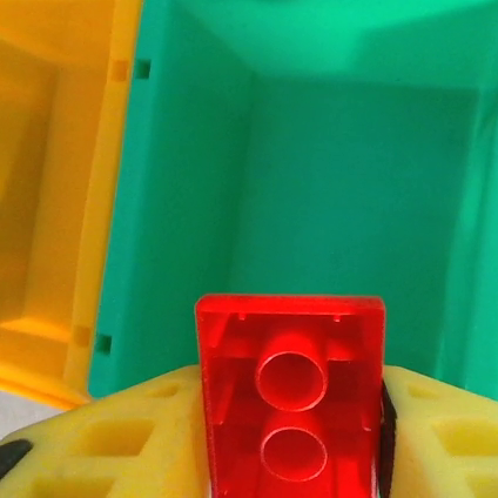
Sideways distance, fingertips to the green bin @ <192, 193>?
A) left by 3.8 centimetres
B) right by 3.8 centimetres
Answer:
A)
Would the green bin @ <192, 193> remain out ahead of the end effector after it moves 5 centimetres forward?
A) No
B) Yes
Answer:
B)
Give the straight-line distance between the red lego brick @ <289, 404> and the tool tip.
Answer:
1.4 centimetres
